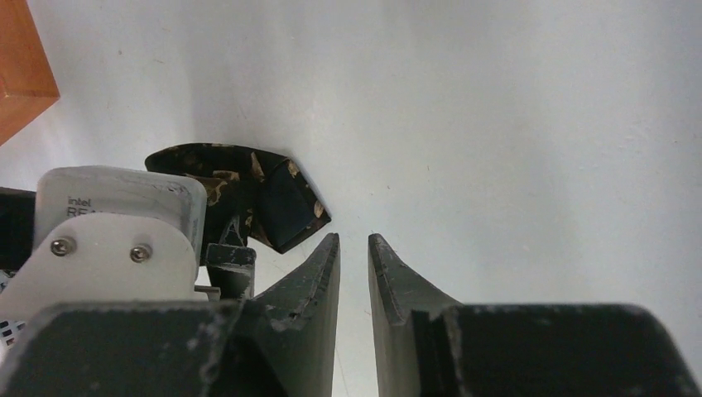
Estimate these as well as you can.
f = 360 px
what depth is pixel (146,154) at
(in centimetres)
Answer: 35.7
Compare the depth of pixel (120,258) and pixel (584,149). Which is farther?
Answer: pixel (584,149)
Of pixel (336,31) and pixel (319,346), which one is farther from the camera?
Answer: pixel (336,31)
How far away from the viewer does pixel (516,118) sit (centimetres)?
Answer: 19.9
